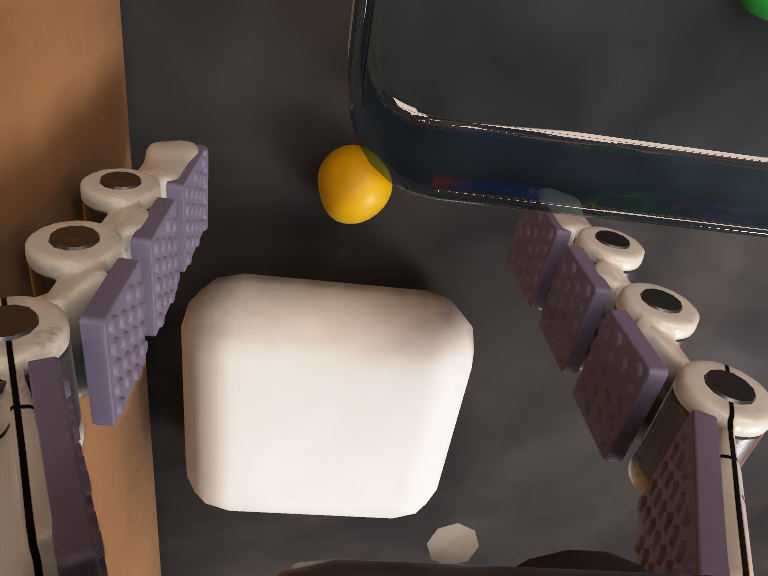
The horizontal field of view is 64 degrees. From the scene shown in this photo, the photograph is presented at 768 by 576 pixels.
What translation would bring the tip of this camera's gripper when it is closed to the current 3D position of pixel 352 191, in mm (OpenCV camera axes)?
(-5, -12, 14)

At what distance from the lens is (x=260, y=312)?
17.3 centimetres

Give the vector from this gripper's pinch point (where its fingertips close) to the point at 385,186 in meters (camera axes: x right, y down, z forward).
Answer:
(0.004, -0.014, 0.018)

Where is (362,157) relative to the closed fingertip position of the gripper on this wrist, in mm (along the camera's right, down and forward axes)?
(-2, -21, 16)

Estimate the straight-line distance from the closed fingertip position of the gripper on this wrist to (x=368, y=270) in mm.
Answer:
50

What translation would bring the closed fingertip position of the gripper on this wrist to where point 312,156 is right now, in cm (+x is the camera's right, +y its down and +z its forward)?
(-1.7, -2.4, 2.8)

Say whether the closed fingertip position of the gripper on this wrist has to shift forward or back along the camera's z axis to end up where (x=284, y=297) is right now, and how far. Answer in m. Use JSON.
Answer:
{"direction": "forward", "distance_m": 0.028}

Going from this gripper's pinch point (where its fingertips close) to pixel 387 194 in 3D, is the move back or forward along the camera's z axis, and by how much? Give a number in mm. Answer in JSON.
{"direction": "forward", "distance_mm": 21}

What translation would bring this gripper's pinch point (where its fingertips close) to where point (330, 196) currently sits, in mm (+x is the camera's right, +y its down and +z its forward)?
(-11, -11, 17)

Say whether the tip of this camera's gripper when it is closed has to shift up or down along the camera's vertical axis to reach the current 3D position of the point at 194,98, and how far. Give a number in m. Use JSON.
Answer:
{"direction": "up", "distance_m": 0.037}

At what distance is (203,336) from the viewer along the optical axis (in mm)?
171

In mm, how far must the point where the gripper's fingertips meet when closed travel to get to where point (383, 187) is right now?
22

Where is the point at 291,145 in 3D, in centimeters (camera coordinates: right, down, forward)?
(-2.6, -4.0, 17.5)

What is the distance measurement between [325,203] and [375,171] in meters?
0.016

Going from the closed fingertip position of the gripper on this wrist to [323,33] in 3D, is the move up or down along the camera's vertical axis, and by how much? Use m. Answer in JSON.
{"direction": "up", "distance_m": 0.052}

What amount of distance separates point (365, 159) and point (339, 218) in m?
0.017

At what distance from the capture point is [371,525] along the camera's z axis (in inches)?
10.57

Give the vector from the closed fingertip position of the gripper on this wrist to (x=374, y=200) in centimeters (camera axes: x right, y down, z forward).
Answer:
(0.1, -1.0, 1.6)

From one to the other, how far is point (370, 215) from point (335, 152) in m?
0.019

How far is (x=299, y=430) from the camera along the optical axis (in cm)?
18.7
